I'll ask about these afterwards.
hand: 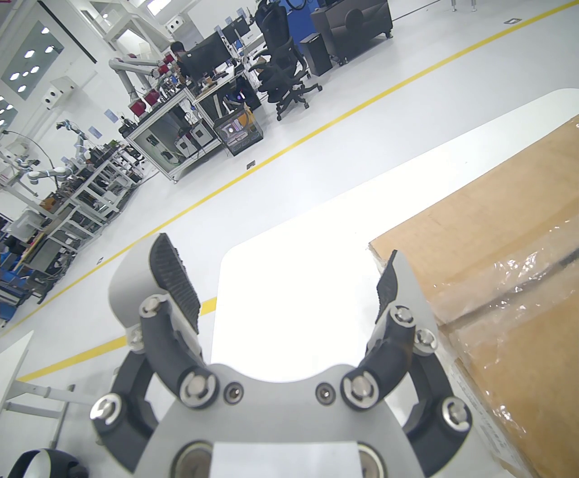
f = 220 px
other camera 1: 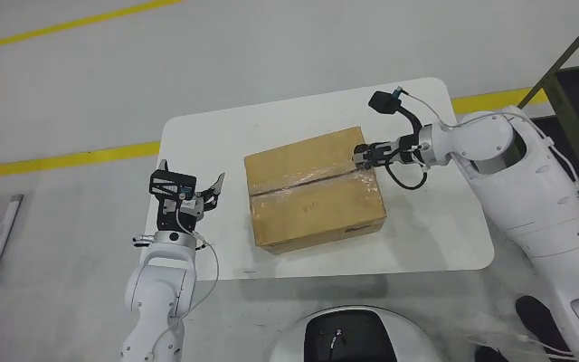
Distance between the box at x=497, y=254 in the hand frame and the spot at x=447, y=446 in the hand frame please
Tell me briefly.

Around 0.20 m.

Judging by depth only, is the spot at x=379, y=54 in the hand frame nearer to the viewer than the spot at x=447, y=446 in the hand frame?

no

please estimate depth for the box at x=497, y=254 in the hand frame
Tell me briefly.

I'd say 0.19 m.

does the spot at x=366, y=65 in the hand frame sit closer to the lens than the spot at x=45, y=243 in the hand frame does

yes

